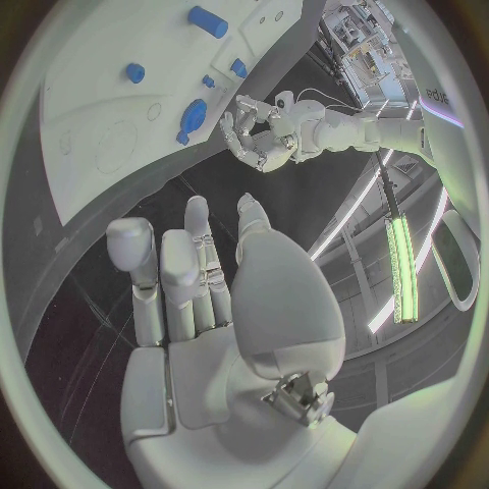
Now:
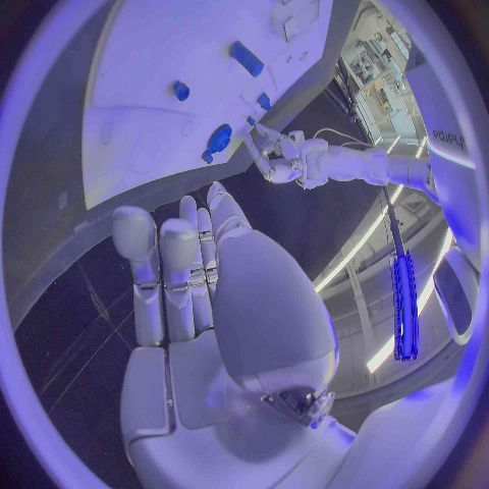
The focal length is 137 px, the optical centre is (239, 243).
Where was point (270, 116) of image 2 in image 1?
[249, 84]
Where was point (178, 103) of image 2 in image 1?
[135, 86]
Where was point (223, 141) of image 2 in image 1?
[198, 117]
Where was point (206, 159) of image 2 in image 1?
[181, 141]
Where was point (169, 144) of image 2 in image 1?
[136, 133]
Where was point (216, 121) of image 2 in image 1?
[186, 98]
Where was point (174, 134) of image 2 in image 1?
[140, 122]
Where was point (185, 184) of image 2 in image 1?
[165, 172]
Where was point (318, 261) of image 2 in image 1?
[312, 228]
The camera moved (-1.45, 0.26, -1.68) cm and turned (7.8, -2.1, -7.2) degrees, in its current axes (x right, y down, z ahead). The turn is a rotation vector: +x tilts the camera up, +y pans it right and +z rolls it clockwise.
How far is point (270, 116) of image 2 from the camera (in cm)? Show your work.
Match in image 1: (249, 84)
Lens distortion: too large to triangulate
Depth by eye ≈ 37.2 cm
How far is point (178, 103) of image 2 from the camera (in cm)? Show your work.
Match in image 1: (135, 86)
Lens distortion: too large to triangulate
Depth by eye ≈ 12.1 cm
